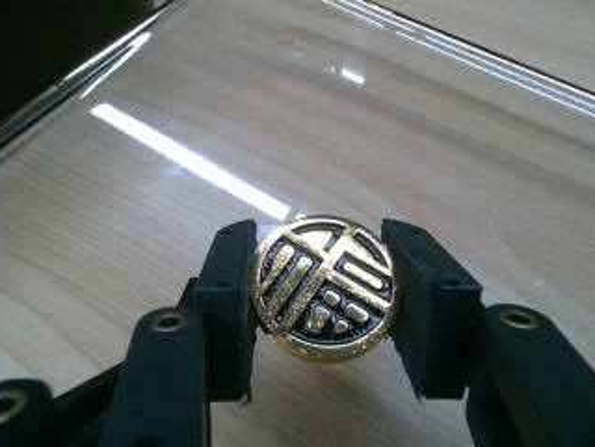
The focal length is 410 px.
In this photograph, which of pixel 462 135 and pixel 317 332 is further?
pixel 462 135

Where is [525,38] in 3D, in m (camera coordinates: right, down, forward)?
(0.121, -0.099, 0.218)

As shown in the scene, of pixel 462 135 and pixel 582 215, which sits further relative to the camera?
pixel 462 135

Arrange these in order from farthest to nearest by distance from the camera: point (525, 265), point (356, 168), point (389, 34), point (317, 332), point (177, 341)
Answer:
point (389, 34) → point (356, 168) → point (525, 265) → point (317, 332) → point (177, 341)

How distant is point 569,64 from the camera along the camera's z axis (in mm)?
208

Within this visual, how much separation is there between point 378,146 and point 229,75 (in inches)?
3.27

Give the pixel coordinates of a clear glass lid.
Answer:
(170,187)

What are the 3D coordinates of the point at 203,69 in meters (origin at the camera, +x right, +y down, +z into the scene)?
(-0.048, -0.077, 0.202)

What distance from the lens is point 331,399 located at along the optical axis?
0.12m

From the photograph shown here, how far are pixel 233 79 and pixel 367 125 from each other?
7.0cm

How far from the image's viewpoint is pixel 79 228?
152 mm

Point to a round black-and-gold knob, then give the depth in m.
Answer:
[324, 287], 0.087 m

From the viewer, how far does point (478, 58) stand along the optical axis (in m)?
0.21

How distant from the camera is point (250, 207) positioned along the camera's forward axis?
15.8 cm

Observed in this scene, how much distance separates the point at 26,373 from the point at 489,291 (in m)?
0.15

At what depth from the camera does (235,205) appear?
159mm

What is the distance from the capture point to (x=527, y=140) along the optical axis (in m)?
0.18

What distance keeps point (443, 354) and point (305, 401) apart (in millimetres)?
61

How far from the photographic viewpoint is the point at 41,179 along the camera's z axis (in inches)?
6.45
